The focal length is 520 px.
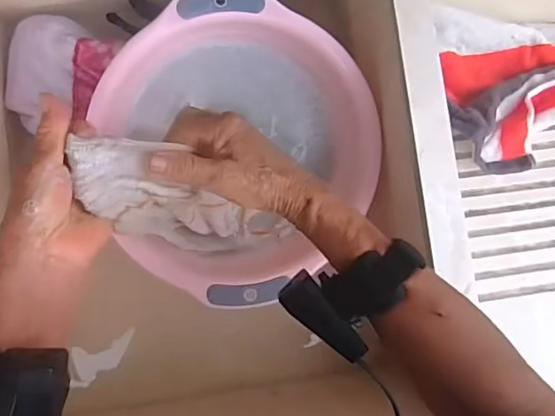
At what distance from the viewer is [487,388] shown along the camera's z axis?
327mm

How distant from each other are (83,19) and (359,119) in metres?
0.325

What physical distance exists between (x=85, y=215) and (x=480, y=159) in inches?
14.88

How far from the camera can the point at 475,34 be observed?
0.562 metres

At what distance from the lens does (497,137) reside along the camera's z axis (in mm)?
536

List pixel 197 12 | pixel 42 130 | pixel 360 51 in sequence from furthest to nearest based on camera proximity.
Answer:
pixel 360 51 > pixel 197 12 > pixel 42 130

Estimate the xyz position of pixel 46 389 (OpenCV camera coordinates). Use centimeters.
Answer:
(-12.0, 9.2, 27.5)

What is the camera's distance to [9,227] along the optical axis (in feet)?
0.992

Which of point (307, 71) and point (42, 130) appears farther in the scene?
point (307, 71)

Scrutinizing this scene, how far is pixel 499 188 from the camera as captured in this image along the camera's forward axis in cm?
54.3

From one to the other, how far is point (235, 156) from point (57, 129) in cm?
11.9

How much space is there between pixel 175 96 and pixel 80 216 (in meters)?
0.244

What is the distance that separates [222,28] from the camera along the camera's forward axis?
0.505 metres

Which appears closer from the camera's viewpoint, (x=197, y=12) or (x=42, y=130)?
(x=42, y=130)

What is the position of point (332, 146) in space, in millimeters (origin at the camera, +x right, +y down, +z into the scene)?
(56, -68, 553)

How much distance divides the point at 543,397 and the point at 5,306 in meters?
0.314

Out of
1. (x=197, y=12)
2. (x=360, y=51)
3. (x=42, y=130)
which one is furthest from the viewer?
(x=360, y=51)

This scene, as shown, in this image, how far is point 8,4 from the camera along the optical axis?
518mm

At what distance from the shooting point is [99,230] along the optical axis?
338 millimetres

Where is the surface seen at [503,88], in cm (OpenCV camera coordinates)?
(23.1, -12.7, 54.4)

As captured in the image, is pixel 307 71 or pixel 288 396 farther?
pixel 288 396

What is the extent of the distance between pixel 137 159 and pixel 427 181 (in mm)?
256

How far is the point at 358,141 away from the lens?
536 millimetres
